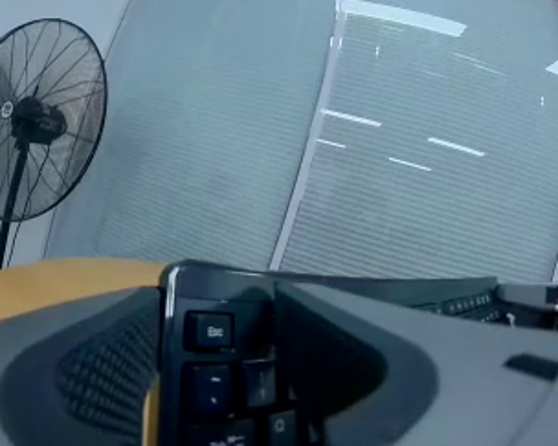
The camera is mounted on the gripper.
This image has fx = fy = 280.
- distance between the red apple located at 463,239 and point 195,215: No red apple visible
- camera depth of point 136,35: 0.991 m
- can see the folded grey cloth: No
